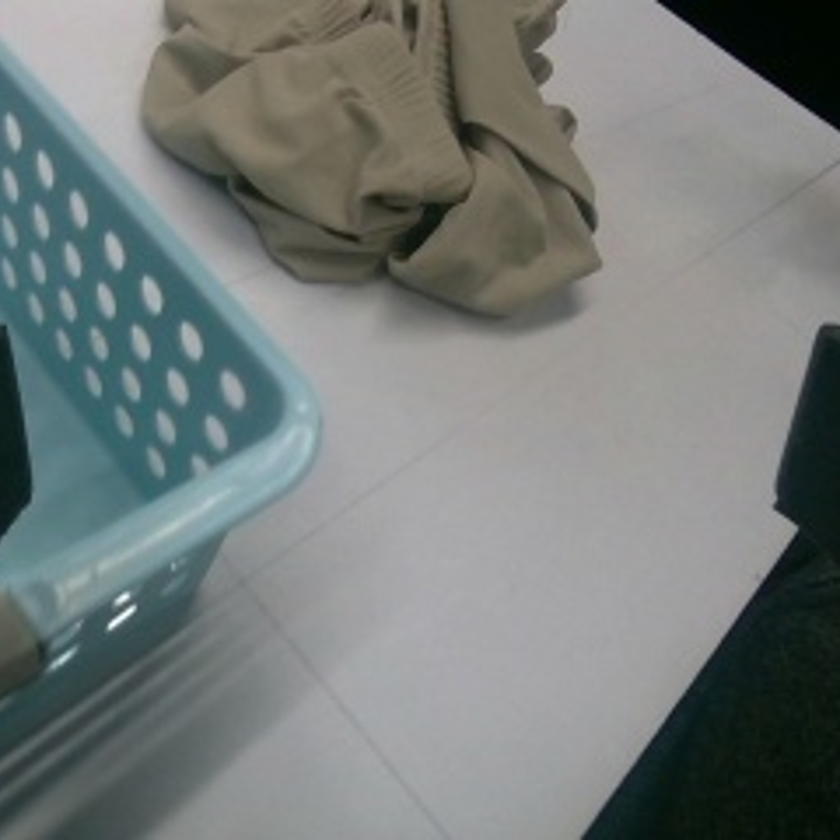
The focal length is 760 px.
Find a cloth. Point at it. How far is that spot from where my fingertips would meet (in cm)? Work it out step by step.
Where the fingertips would meet: pixel (390, 387), depth ≈ 10.8 cm
Cloth: pixel (358, 110), depth ≈ 27.4 cm
Forward = object depth - fingertip depth = 27.4 - 10.8 = 16.6 cm
Right of the fingertips ≈ -0.4 cm
Down from the fingertips ≈ -10.8 cm
Total distance = √(forward² + right² + down²) = √(16.6² + (-0.4)² + (-10.8)²) = 19.8 cm
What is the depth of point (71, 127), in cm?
16.9
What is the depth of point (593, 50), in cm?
48.9
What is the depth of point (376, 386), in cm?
26.4
